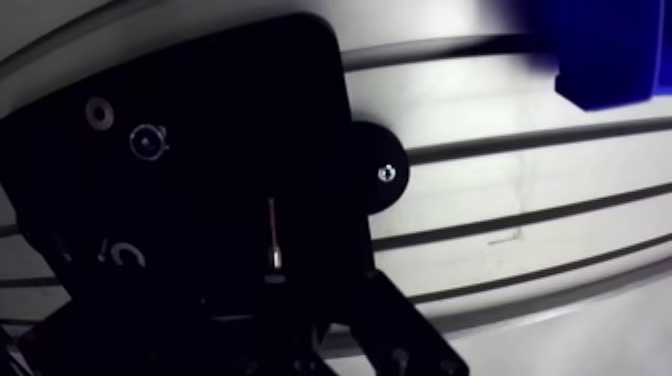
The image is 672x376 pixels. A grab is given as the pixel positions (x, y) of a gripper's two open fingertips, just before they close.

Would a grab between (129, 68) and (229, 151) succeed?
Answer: No

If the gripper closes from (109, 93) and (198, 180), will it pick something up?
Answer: Yes

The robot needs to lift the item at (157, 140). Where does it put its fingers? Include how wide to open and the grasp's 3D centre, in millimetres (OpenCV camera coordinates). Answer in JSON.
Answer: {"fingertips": [[117, 137], [191, 136]], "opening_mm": 39, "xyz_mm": [-82, -28, 160]}

